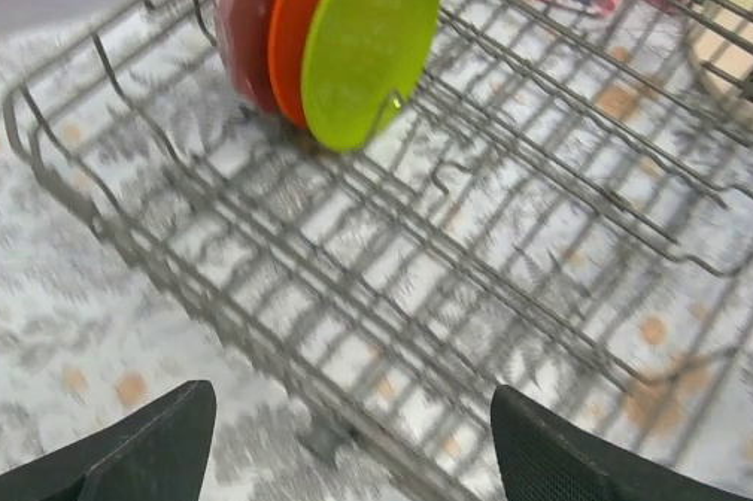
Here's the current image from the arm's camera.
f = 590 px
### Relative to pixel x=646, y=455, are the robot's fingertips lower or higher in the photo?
Higher

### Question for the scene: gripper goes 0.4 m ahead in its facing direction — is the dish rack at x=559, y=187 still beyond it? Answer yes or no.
No

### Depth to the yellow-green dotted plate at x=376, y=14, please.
About 0.396 m

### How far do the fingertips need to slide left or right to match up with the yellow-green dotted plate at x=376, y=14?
Right: 0.015 m

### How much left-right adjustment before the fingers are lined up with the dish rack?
Right: 0.165 m

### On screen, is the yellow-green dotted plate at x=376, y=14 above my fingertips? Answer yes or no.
Yes

